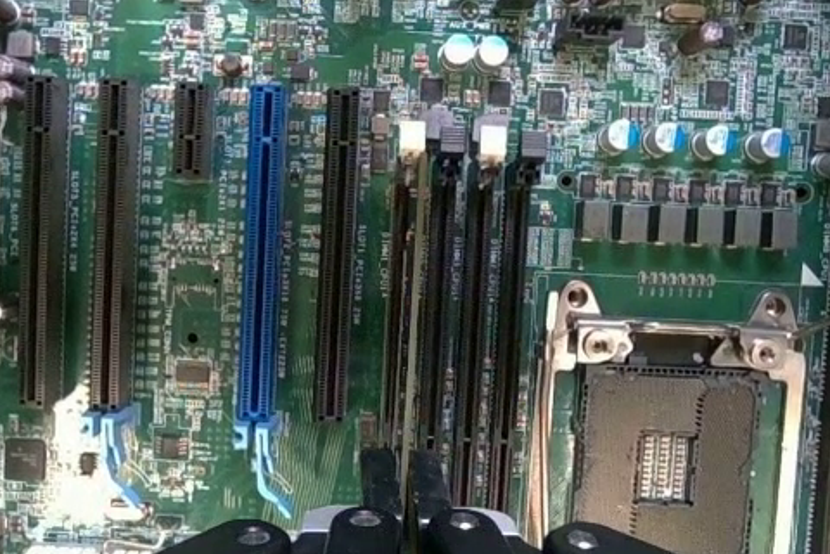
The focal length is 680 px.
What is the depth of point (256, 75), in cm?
18.7
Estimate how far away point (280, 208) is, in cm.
18.6
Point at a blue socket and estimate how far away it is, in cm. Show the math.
Location: (256, 255)
Endpoints: (258, 85), (262, 496)
Size in the image = √((262 − 258)² + (496 − 85)²) = 411 px
Physical size ≈ 10.7 cm
Depth = focal length × physical size ÷ size in the image = 680 × 10.7 ÷ 411 = 17.7 cm
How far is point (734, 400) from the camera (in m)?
0.189
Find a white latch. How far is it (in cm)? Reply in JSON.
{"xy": [410, 144], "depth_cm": 17.0}
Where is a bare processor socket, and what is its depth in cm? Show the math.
Location: (664, 450)
Endpoints: (534, 422), (801, 443)
Size in the image = √((801 − 534)² + (443 − 422)²) = 268 px
Physical size ≈ 7.7 cm
Depth = focal length × physical size ÷ size in the image = 680 × 7.7 ÷ 268 = 19.5 cm
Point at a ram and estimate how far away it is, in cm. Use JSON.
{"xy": [410, 307], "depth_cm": 18.3}
